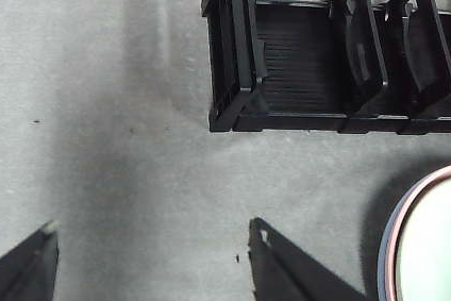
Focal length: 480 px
**How much more must the gripper move forward for its fingers to be level with the black dish rack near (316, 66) in cm? Return JSON.**
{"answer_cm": 30.2}

**Say whether the arm needs to shift left or right to align with the black dish rack. Return JSON.**
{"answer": "right"}

